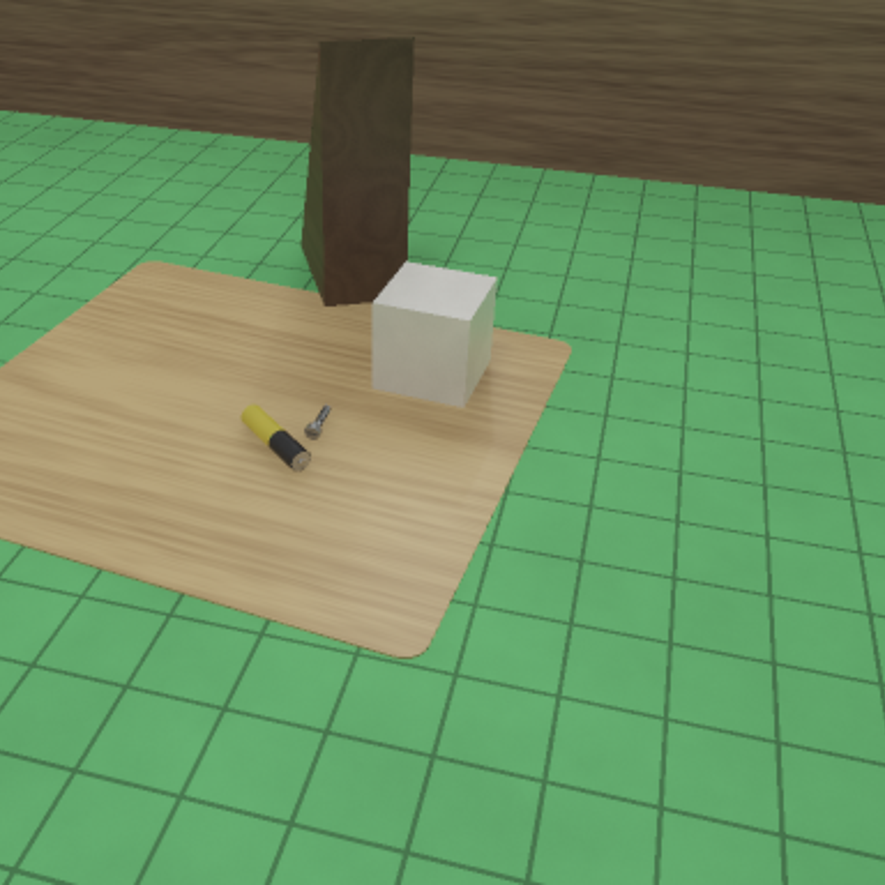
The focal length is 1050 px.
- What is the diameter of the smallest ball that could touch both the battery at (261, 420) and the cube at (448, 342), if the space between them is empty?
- 58 mm
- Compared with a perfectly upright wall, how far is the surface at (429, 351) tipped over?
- 0 degrees
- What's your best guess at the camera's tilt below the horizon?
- 35 degrees
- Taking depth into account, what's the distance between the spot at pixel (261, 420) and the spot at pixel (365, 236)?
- 142 mm
